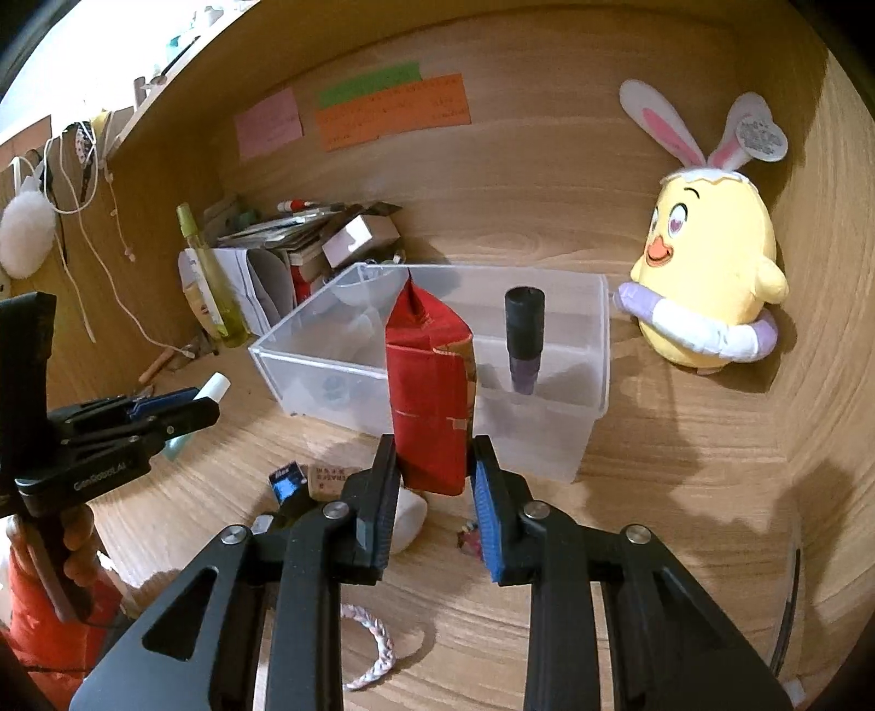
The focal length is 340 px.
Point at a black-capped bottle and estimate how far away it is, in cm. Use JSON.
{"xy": [524, 339], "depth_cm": 21.3}
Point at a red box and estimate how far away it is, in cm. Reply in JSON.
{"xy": [429, 383], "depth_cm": 9.6}
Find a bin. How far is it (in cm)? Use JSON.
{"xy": [547, 432], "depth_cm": 17.2}
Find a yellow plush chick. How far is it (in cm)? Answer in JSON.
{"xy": [705, 262], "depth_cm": 17.6}
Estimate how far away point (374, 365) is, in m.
0.334
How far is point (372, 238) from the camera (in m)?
0.373
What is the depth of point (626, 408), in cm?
23.4
